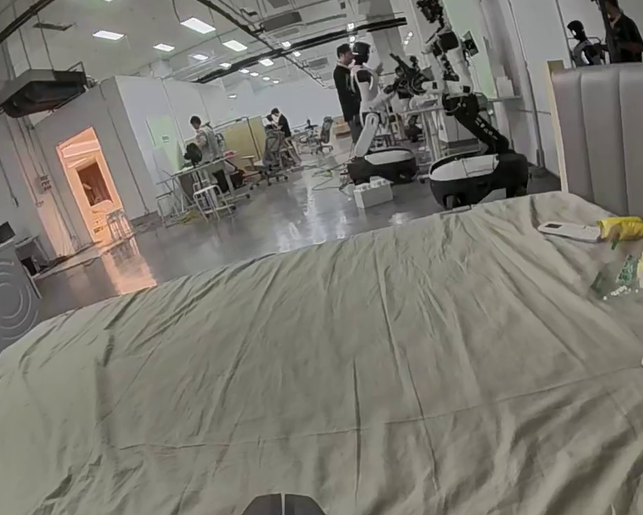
> Need depth of the surface at (275, 464) from the camera.
A) 0.4 meters B) 0.2 meters
A
> Which one is less deep in the scene, the surface at (467, 43) or the surface at (329, 228)?
A) the surface at (329, 228) B) the surface at (467, 43)
B
> The surface at (65, 280) and the surface at (173, 304): which is further from the camera?
A) the surface at (173, 304) B) the surface at (65, 280)
B
> From this vantage point, how far off is the surface at (165, 105)?
A) 7.2 meters B) 3.9 meters
A
> what is distance of the surface at (376, 32) to the camera
A) 6.7 meters B) 14.2 meters C) 3.2 meters
A
> The surface at (65, 280) and the surface at (467, 43): distance?
A) 3.4 meters B) 5.7 meters C) 16.1 meters D) 9.6 meters
B
